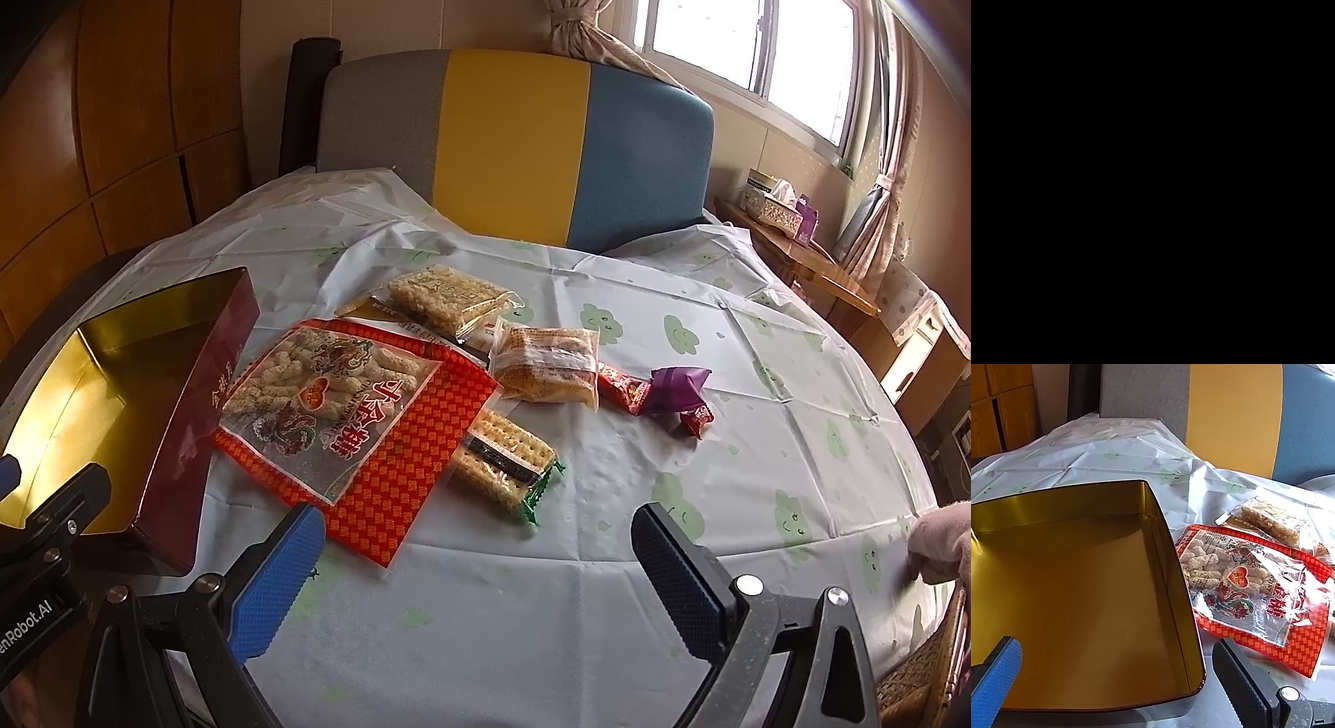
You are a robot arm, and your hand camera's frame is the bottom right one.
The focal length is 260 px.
Calculate the distance from the surface at (1140, 600) to the open tin box near (1051, 575).
A: 10.3 cm
B: 5.6 cm
A
Out of the surface at (1094, 487) and the open tin box near (1051, 575), which is closer in?
A: the open tin box near (1051, 575)
B: the surface at (1094, 487)
A
I need the depth offset of the surface at (1277, 524) relative to the surface at (1042, 591), please.
A: 4.8 cm
B: 2.4 cm
C: 6.8 cm
D: 3.4 cm
C
I need the depth offset of the surface at (1163, 490) relative to the surface at (1131, 536), please.
A: 6.4 cm
B: 9.6 cm
B
Roughly how far is the surface at (1094, 487) from the surface at (1180, 546) in the actual scene?
A: 51.1 cm
B: 13.3 cm
C: 26.1 cm
B
Work out which of the surface at (1140, 600) and the surface at (1180, 546) is closer to the camera.
A: the surface at (1180, 546)
B: the surface at (1140, 600)
B
From the surface at (1042, 591), how far is the surface at (1277, 524)?
A: 63.6 cm
B: 29.9 cm
C: 43.6 cm
B
